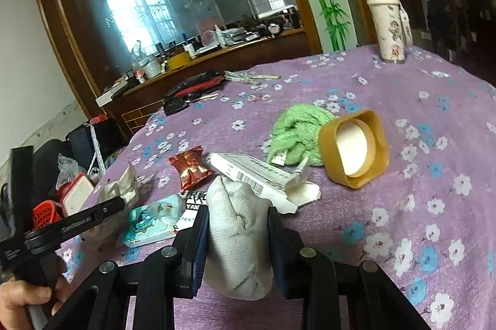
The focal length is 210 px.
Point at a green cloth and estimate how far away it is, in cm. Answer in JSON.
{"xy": [297, 127], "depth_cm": 21.4}
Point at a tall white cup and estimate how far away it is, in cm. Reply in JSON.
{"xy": [390, 18], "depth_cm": 30.9}
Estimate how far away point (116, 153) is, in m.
1.109
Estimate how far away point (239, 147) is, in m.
0.306
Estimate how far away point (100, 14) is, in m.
0.901
